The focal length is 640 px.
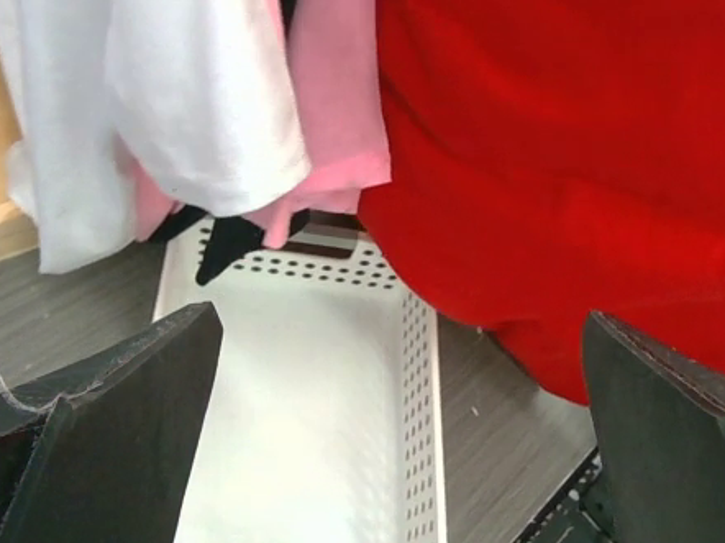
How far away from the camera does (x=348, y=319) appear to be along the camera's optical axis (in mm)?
579

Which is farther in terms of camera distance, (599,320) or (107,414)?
(599,320)

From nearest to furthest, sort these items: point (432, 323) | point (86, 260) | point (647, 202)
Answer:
point (647, 202)
point (86, 260)
point (432, 323)

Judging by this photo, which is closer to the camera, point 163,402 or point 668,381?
point 668,381

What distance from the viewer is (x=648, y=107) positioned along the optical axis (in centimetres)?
22.8

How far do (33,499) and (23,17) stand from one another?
279mm

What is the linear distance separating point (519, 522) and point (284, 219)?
14.91 inches

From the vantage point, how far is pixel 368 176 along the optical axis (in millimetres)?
346

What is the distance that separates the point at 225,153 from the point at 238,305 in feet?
1.127

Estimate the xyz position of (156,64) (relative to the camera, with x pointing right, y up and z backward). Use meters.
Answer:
(-0.072, 0.073, -0.228)

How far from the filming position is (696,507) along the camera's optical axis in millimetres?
89

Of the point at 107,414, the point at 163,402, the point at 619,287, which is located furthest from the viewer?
the point at 619,287

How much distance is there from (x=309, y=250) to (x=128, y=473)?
437mm

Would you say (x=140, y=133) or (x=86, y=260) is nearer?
(x=140, y=133)

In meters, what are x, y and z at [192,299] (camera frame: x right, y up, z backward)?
(-0.141, -0.023, -0.550)

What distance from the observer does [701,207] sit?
0.248 meters

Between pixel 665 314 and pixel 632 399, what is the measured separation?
217 mm

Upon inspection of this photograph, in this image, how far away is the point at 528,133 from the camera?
0.268 m

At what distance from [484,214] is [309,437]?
27.1 centimetres

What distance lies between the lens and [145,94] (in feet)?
0.789

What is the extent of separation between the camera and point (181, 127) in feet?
0.778

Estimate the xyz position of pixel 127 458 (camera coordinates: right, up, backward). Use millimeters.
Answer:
(-37, -29, -105)

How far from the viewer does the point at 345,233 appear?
52.2 cm
